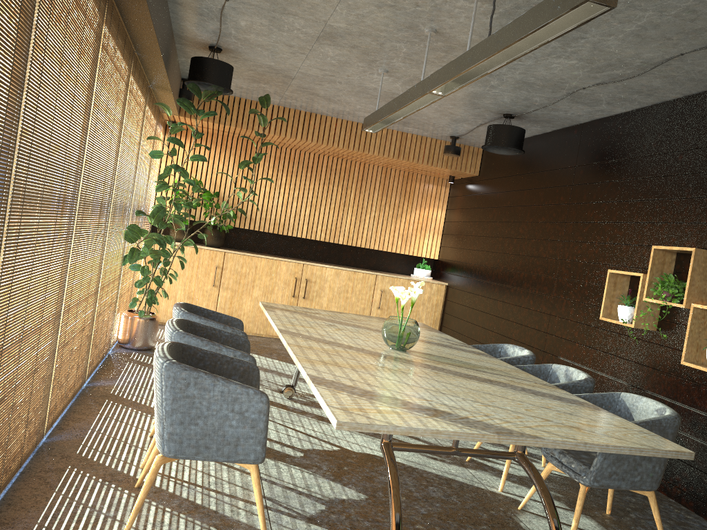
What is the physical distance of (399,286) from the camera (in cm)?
1011

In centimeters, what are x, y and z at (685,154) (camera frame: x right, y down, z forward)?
(298, -99, 550)

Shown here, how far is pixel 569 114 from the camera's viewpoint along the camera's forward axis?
6.87 meters

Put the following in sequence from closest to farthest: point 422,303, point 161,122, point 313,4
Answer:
point 313,4 → point 161,122 → point 422,303

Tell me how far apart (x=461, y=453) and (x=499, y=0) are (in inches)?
119

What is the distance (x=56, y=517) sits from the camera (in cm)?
323

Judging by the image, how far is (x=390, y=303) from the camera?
10.1 meters

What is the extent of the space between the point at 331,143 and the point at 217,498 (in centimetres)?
632

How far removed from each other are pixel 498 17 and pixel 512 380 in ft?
8.66

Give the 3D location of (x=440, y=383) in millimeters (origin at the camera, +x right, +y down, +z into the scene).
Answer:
(524, 711, 3676)

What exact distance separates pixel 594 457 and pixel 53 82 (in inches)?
147

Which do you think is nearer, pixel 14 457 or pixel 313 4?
pixel 14 457

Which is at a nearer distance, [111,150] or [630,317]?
[111,150]

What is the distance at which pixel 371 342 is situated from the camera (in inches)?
190

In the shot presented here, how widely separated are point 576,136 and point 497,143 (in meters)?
0.95

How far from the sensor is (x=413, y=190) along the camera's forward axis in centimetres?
1068

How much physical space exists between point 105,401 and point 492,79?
184 inches

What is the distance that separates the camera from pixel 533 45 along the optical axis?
131 inches

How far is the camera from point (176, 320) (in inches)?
170

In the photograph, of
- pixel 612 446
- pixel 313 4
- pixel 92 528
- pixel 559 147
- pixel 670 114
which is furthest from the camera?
pixel 559 147

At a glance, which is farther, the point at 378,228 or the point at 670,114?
the point at 378,228

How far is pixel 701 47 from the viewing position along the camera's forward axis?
4.48 metres

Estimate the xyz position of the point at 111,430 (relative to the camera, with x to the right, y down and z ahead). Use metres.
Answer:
(-1.81, 1.24, 4.59)
